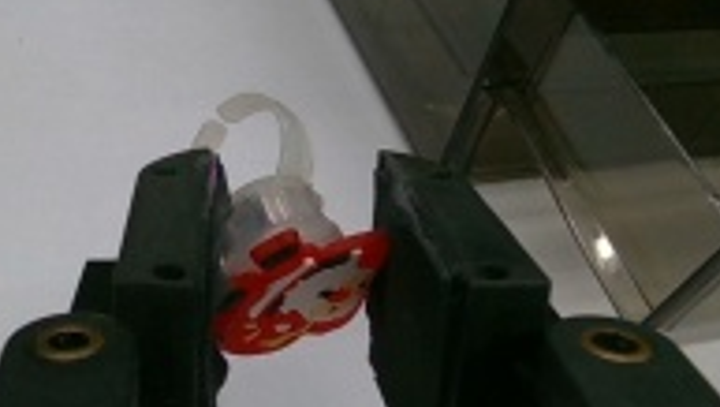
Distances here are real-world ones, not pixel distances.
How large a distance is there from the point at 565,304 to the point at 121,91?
0.13 m

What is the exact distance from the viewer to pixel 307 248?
3.75 inches

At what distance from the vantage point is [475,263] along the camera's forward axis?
8.3 centimetres

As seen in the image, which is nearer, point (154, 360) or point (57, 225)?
point (154, 360)

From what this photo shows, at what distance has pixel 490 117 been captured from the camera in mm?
211

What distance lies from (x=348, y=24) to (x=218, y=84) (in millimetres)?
53

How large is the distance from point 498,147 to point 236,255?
138 millimetres

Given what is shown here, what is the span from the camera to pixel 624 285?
6.58 inches

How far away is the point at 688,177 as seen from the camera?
0.15 m

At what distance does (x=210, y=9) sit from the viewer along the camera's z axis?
10.39 inches

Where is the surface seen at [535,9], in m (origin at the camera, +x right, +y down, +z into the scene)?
(0.038, -0.043, 0.189)

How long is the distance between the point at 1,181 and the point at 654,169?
0.487 feet

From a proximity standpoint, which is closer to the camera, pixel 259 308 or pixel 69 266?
pixel 259 308

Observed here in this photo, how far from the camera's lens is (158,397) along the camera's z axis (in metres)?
0.08

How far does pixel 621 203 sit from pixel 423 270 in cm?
9.5

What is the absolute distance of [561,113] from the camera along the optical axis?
18.9cm

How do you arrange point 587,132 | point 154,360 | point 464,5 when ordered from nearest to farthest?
1. point 154,360
2. point 587,132
3. point 464,5

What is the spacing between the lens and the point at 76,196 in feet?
0.65

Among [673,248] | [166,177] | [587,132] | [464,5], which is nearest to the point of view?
[166,177]

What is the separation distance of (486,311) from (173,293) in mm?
30

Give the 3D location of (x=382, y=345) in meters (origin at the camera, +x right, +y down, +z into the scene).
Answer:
(0.002, 0.018, 0.101)

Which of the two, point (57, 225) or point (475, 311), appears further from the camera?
point (57, 225)

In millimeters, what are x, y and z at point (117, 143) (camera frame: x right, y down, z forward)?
(-66, -16, 212)
